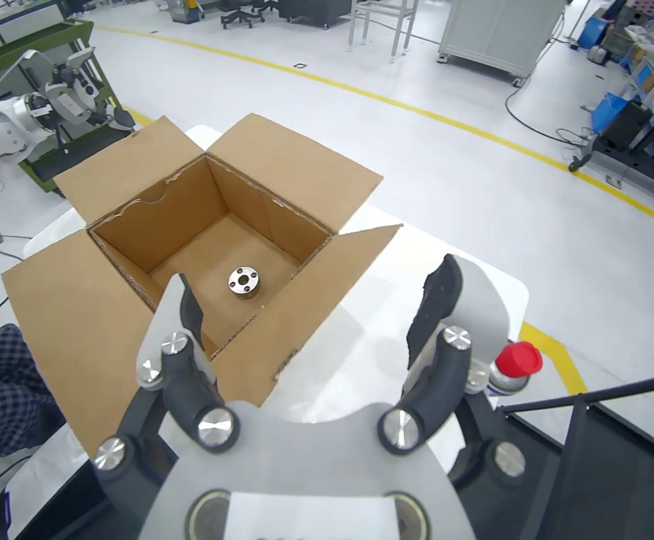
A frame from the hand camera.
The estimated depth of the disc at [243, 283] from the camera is 46 centimeters.
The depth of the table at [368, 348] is 42 centimeters.
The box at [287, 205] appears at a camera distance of 38 centimeters.
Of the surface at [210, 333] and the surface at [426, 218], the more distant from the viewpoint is the surface at [426, 218].
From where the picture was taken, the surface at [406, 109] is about 209 centimeters away.
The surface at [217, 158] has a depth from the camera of 43 centimeters.
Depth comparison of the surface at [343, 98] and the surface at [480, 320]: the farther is the surface at [343, 98].
